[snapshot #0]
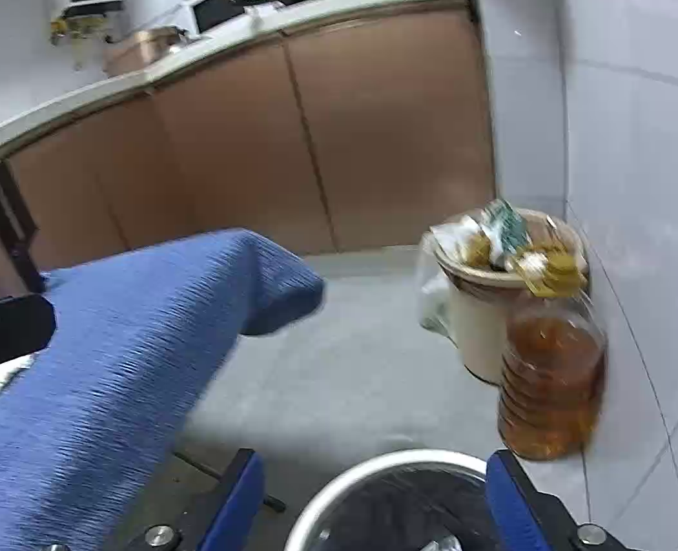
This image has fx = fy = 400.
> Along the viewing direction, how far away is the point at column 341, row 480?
35.8 cm
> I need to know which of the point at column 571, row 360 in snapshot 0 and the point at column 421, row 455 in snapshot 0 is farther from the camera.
The point at column 571, row 360 in snapshot 0
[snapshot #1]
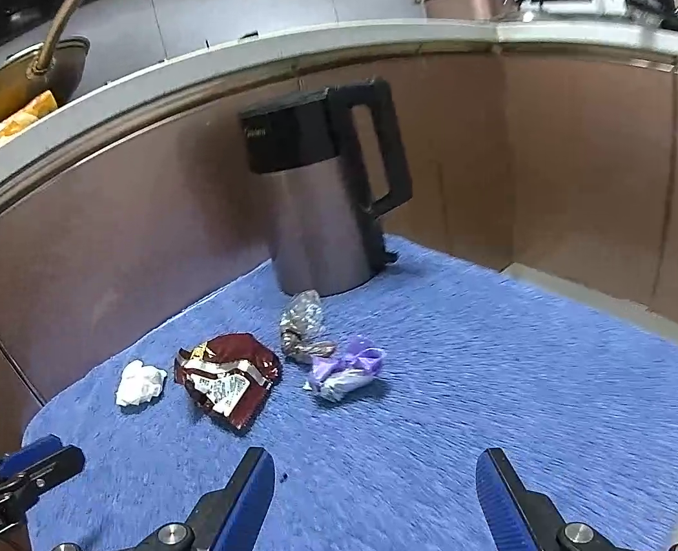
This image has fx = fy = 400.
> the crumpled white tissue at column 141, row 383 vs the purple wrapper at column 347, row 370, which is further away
The crumpled white tissue
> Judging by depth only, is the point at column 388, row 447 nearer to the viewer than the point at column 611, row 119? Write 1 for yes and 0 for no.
1
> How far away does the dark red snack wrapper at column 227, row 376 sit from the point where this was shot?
35.3 cm
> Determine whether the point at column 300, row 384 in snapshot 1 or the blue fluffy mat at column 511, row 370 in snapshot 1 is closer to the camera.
The blue fluffy mat at column 511, row 370 in snapshot 1
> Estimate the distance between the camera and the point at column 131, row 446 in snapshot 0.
24.0 cm
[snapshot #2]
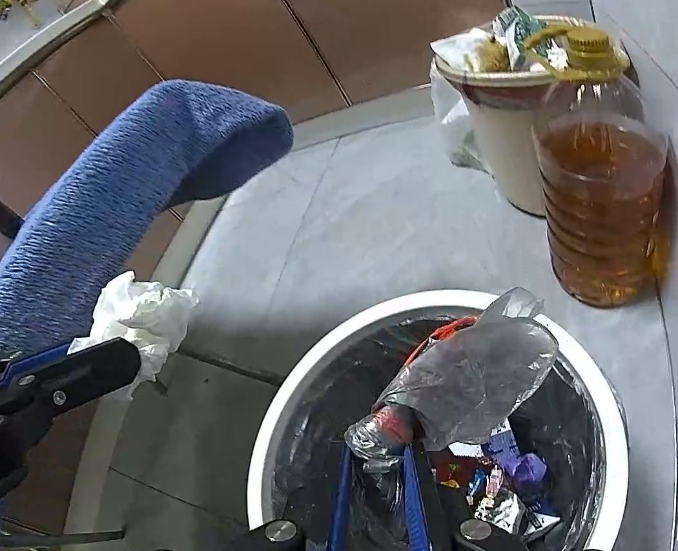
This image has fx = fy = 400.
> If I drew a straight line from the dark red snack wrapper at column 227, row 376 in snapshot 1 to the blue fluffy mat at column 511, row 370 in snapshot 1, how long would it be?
25.7 cm
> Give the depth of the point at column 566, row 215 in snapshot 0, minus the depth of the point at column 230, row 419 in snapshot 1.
41.2 cm
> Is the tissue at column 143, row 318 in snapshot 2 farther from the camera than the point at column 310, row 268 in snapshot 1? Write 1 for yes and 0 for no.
0
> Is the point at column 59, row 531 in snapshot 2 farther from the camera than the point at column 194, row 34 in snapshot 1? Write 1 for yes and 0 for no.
0
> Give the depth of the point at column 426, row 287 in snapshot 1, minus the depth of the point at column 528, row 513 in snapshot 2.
19.6 cm
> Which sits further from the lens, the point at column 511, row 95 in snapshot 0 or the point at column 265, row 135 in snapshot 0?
The point at column 265, row 135 in snapshot 0
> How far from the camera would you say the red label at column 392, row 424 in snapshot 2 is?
10.9 cm
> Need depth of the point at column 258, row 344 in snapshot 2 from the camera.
73.2 cm
